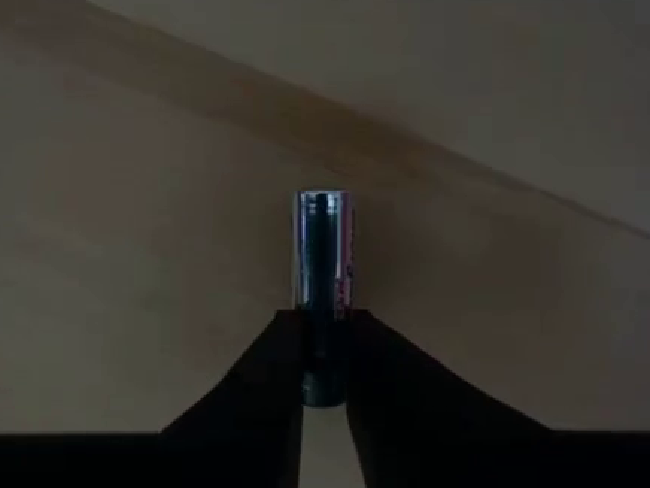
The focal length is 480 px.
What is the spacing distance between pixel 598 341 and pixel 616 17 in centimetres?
6.6

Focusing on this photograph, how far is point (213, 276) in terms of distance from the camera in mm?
109

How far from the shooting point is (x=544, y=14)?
98 millimetres

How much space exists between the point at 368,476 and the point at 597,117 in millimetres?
83

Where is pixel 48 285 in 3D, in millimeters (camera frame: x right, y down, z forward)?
(-66, 10, 110)

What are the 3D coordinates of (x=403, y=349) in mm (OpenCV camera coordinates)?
(13, 18, 84)

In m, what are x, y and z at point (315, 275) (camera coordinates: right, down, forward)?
(-0.002, 0.006, 0.092)

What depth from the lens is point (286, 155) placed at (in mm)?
103

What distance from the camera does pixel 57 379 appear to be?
11.4 centimetres

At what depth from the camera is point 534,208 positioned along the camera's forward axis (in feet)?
0.345

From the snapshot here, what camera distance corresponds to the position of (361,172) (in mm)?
104

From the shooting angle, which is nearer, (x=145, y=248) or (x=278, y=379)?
(x=278, y=379)

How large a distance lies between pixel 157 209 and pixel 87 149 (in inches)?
0.80

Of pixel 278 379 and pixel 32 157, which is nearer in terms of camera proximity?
pixel 278 379

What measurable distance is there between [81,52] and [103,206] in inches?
1.31

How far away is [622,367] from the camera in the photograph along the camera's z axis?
0.112 m

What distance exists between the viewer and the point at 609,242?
106 mm

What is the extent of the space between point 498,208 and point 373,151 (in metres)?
0.029

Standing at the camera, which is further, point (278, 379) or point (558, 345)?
point (558, 345)

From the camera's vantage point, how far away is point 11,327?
0.112 metres
